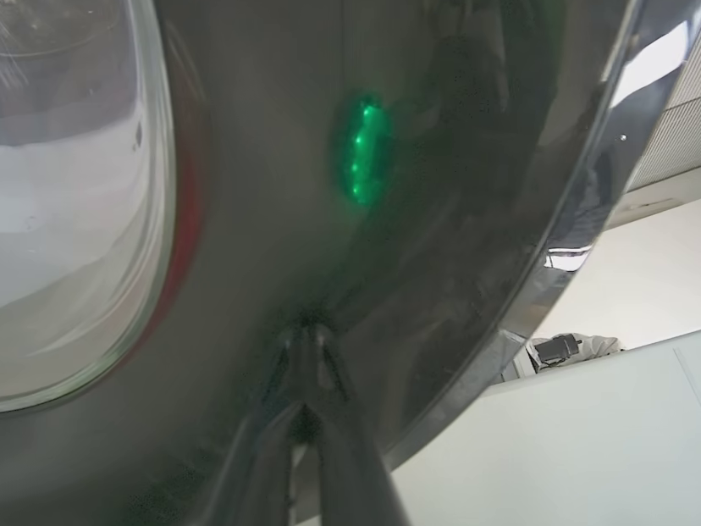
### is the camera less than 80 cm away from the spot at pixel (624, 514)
No

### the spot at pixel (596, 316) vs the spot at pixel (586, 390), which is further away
The spot at pixel (596, 316)

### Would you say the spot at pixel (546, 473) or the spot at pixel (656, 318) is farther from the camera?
The spot at pixel (656, 318)

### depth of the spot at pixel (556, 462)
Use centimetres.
119 cm

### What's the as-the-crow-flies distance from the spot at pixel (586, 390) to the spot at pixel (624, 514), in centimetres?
32 cm

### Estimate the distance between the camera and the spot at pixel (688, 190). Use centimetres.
215 cm

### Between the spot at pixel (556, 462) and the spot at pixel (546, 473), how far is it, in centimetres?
4 cm

